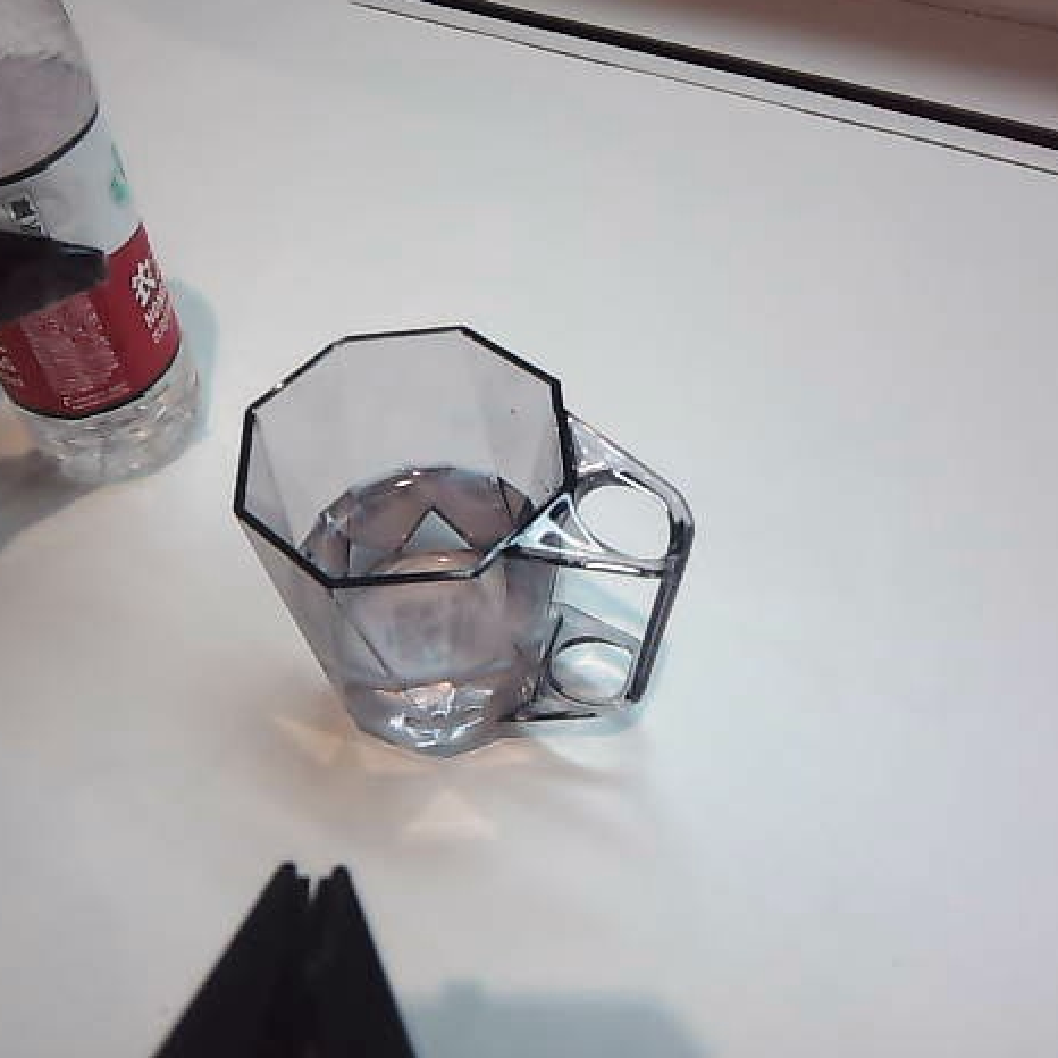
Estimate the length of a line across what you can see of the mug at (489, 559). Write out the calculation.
True span ≈ 12.5 cm
Edge pixels: (358, 336), (581, 716)
Apparent span = √((581 − 358)² + (716 − 336)²) = 441 px
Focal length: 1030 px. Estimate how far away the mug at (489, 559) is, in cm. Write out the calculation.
Depth = focal length × true span / apparent span = 1030 × 12.5 / 441 = 29.2 cm
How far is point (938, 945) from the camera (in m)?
0.26
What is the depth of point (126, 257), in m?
0.31
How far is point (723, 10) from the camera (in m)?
0.53
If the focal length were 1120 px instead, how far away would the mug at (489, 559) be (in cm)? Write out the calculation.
Depth = focal length × true span / apparent span = 1120 × 12.5 / 441 = 31.7 cm
